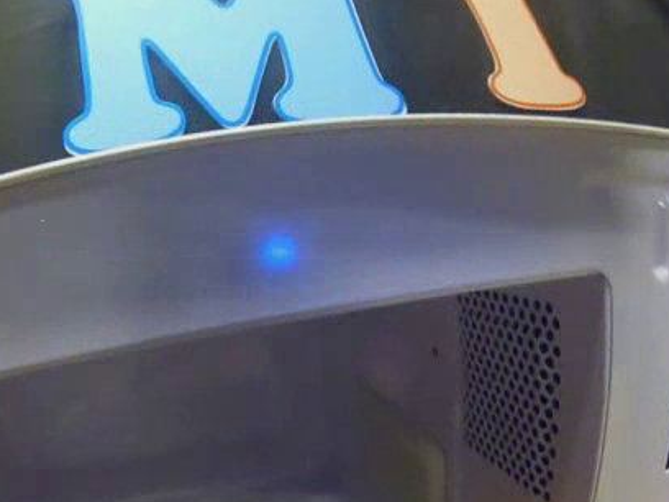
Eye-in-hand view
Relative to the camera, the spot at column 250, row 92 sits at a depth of 0.510 m.
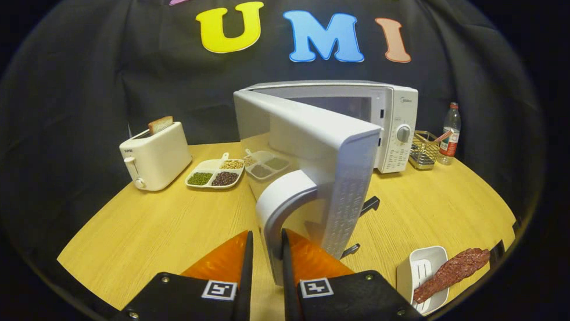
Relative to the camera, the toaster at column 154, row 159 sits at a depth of 0.393 m.
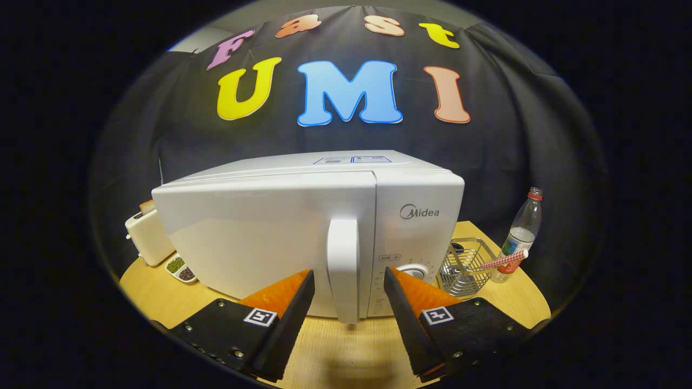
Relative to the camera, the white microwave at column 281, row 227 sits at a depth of 0.125 m.
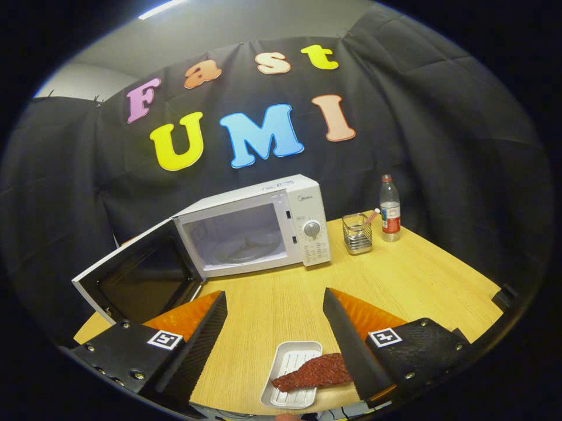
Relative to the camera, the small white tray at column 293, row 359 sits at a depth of 0.200 m.
